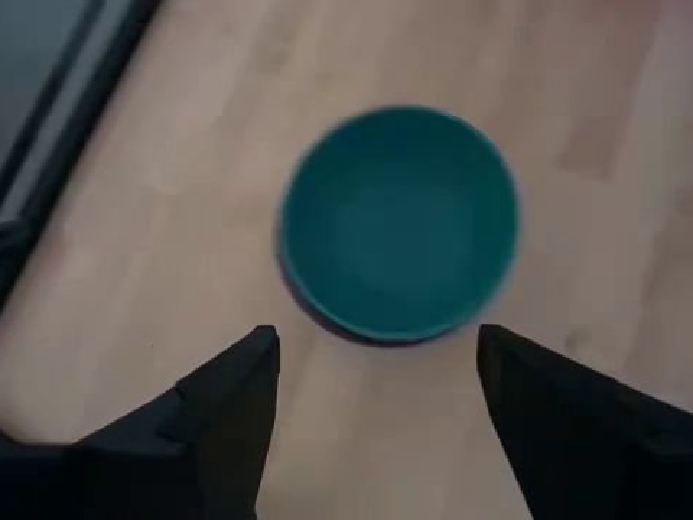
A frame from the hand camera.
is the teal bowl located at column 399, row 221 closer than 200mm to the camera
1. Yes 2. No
2
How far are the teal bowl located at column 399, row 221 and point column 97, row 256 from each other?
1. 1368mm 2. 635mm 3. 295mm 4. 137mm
3
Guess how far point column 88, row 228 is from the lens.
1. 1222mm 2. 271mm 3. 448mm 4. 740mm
3
